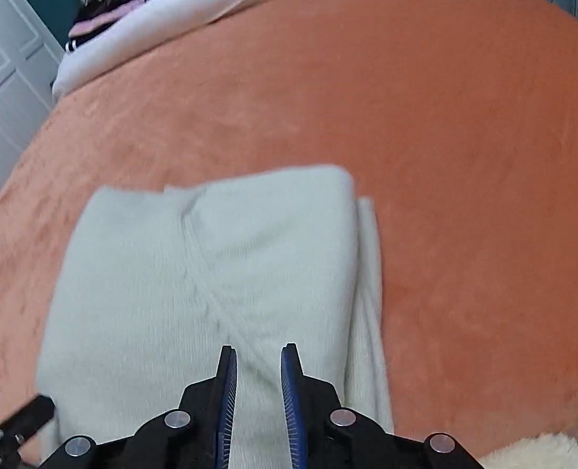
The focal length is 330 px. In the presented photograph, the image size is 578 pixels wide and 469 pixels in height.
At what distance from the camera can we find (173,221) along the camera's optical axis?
0.752ft

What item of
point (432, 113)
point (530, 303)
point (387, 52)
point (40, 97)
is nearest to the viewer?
point (530, 303)

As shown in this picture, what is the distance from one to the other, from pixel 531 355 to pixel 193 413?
0.221 meters

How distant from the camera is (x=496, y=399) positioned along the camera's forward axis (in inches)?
6.29

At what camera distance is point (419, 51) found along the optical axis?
1.414ft

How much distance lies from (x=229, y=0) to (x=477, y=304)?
39.88 inches

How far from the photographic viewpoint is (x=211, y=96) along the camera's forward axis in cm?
47.6

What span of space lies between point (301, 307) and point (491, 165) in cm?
24.4

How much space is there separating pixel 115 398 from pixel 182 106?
1.522 ft

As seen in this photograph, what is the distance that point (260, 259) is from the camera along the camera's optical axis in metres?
0.198

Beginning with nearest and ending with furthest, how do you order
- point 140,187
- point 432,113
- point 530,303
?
1. point 530,303
2. point 432,113
3. point 140,187

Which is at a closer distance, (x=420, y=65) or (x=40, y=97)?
(x=420, y=65)

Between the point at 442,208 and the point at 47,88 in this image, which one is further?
the point at 47,88

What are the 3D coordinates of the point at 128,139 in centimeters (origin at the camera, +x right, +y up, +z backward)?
(-26.3, 16.7, -47.9)

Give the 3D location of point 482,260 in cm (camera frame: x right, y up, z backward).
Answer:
(15.1, -1.6, -21.9)

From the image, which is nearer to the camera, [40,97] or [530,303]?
[530,303]

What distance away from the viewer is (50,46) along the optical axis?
1447 mm

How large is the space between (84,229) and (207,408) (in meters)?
0.245

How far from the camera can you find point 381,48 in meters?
0.454

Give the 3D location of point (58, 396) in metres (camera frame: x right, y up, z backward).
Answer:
(-0.150, -0.103, -0.152)

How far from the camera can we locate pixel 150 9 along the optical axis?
0.762 metres

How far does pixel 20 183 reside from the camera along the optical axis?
56.7cm

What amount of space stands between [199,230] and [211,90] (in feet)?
1.207
